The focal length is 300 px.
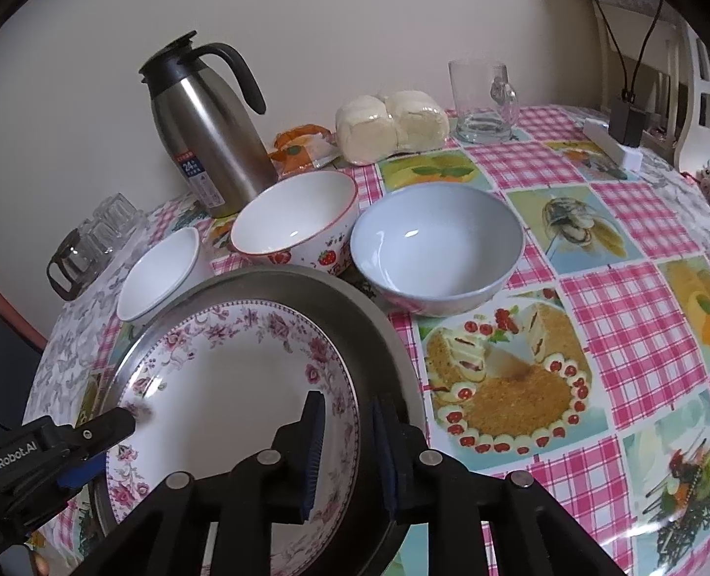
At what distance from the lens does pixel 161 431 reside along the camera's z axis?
0.531 feet

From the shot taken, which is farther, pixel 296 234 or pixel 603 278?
pixel 296 234

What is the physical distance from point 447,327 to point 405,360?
0.081m

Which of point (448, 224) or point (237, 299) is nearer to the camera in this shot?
point (237, 299)

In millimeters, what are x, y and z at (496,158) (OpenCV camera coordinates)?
(174, -164, 320)

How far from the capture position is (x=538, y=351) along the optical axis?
6.67 inches

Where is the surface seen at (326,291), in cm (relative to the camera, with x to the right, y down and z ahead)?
(-1.6, 0.2, 17.3)

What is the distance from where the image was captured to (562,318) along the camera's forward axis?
0.178 meters

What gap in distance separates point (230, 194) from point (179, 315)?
24.3 cm

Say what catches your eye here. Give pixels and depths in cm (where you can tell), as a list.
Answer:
- counter (635, 314)
- steel jug (208, 137): 32.0 cm
- glass mug (483, 103)
- orange packet (301, 147): 38.2 cm
- steel tray (380, 328): 14.5 cm

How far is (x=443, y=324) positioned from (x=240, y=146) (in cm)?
34.0

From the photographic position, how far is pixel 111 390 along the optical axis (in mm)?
162

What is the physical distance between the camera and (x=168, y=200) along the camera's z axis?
570 mm

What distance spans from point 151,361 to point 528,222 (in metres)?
0.335

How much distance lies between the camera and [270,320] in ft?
0.587

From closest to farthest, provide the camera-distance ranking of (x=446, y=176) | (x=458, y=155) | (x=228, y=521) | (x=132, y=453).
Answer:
1. (x=228, y=521)
2. (x=132, y=453)
3. (x=446, y=176)
4. (x=458, y=155)

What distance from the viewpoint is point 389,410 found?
3.82 inches

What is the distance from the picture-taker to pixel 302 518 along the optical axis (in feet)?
0.188
